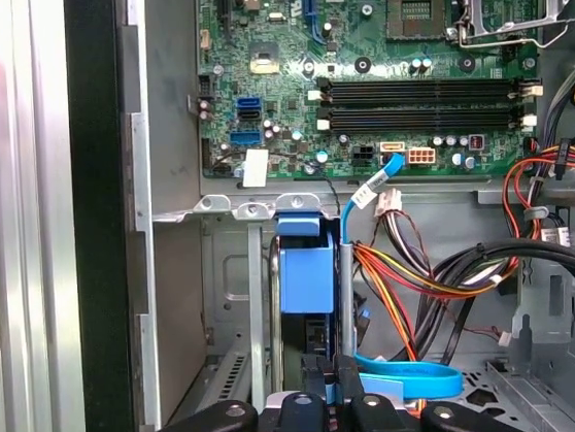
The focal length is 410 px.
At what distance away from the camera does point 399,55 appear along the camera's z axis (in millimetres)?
292

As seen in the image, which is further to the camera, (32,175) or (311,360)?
(32,175)

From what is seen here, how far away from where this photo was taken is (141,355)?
0.525 ft

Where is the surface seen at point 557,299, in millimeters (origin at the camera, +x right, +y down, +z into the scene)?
(174, 54, 254)

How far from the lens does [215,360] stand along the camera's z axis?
1.052 ft

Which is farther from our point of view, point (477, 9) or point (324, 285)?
point (477, 9)

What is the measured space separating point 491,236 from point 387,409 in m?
0.242

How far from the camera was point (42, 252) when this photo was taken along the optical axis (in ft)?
1.105

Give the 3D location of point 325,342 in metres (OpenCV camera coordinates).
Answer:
(0.016, 0.053, 0.171)

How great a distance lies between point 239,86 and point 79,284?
195 millimetres

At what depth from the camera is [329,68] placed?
11.60 inches

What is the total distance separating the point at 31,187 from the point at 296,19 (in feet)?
0.815

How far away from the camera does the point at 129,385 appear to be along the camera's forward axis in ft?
0.510

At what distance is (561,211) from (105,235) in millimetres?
271

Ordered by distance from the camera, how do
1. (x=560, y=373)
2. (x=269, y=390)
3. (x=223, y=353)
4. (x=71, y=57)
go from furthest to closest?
(x=223, y=353) → (x=560, y=373) → (x=269, y=390) → (x=71, y=57)

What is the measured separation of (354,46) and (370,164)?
0.282 ft

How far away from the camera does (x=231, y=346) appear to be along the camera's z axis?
0.326 metres

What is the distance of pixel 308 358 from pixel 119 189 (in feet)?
0.319

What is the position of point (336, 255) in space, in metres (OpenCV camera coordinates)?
(0.021, 0.016, 0.170)

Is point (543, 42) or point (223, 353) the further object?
point (223, 353)

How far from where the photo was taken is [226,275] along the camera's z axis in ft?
1.069

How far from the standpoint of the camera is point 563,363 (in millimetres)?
263

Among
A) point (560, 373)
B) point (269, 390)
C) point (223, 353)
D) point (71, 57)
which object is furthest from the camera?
point (223, 353)
